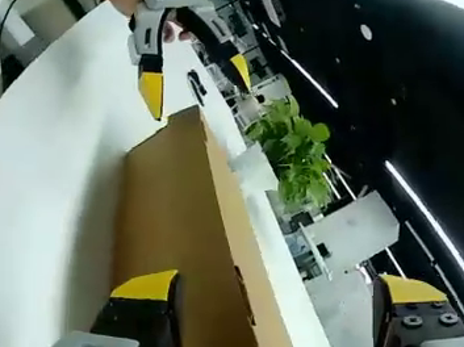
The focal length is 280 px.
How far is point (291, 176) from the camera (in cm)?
79.7
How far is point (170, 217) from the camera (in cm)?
21.0
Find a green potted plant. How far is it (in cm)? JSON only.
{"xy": [292, 142], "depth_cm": 79.4}
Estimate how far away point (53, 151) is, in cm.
18.8
